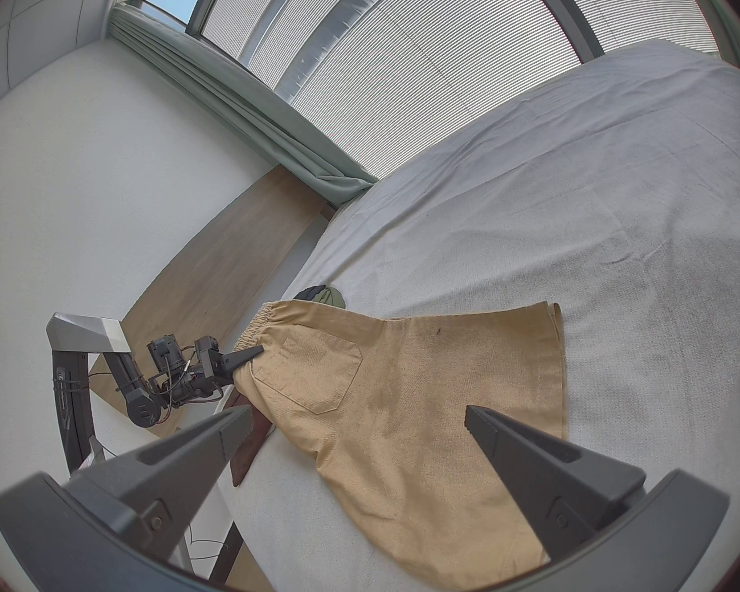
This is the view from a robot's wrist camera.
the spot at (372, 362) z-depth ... 12.9 inches
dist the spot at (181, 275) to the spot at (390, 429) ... 38.7 inches
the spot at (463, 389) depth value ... 8.7 inches
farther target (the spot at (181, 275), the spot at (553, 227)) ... the spot at (181, 275)
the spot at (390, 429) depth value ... 9.8 inches
